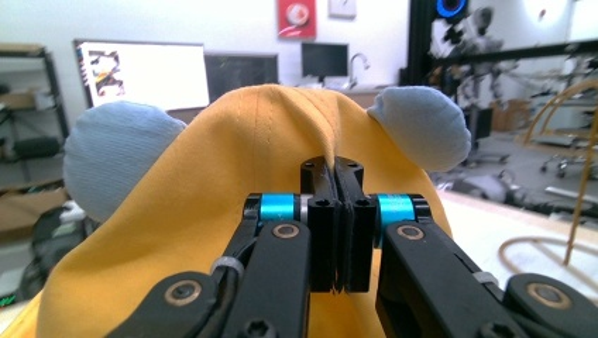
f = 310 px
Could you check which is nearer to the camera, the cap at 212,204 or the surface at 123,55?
The closer one is the cap at 212,204.

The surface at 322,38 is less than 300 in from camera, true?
yes

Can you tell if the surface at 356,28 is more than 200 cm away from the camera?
yes

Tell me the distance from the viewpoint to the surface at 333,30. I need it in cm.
I'd say 364.7 cm.

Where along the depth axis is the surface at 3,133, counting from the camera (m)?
I'd estimate 2.427 m.

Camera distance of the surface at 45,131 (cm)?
It's 255.7 cm away.

